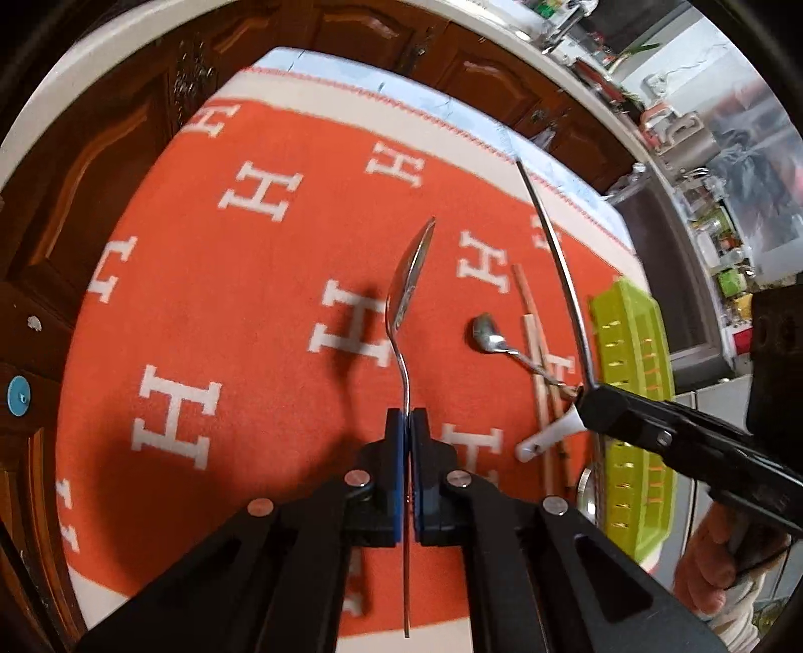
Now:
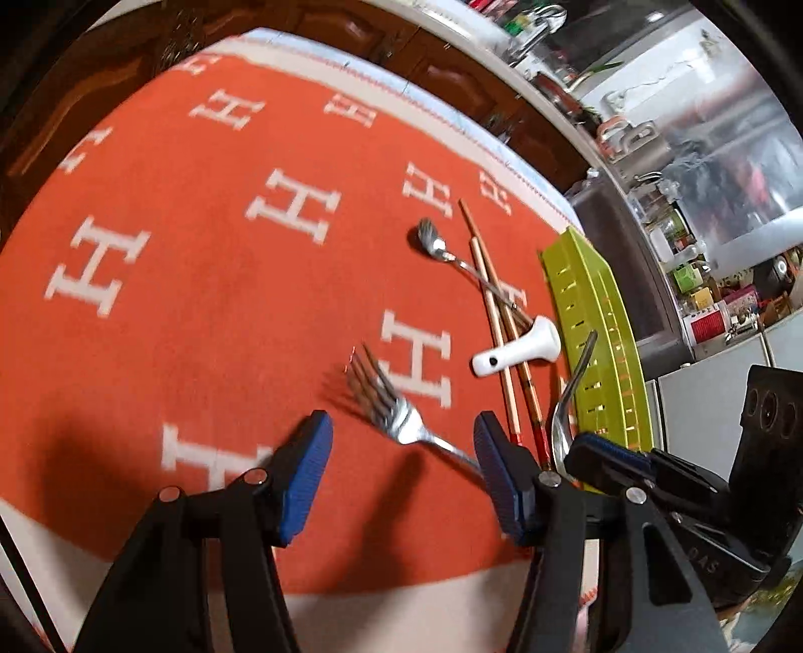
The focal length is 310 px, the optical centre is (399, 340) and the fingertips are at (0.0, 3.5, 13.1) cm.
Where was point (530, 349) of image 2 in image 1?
[570, 429]
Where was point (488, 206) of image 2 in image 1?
[541, 260]
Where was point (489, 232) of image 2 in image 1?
[542, 296]
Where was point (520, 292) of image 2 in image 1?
[568, 360]
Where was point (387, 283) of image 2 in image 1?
[446, 396]
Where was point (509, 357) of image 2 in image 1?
[551, 440]
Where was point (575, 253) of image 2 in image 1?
[624, 310]
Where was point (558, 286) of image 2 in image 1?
[605, 339]
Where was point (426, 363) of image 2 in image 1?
[478, 461]
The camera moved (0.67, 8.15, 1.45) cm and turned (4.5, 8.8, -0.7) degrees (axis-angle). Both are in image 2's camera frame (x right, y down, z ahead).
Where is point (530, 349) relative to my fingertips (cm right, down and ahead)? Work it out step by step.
Match in image 1: (570, 429)
Lens distortion: too large to triangulate
Depth ≈ 20.9 cm
Right of the camera ≈ 9.4 cm
Down from the camera ≈ 0.7 cm
Offset = (right, down, depth) - fingertips = (9.4, 0.7, 20.9) - (0.0, 3.5, 13.1) = (9.4, -2.8, 7.8) cm
Between the fingers? no
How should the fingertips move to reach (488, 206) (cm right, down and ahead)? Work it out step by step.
Match in image 1: (541, 260)
Lens distortion: too large to triangulate
Depth ≈ 28.2 cm
Right of the camera ≈ 8.9 cm
Down from the camera ≈ -13.5 cm
Offset = (right, down, depth) - fingertips = (8.9, -13.5, 28.2) - (0.0, 3.5, 13.1) = (8.9, -17.0, 15.1) cm
Between the fingers? no
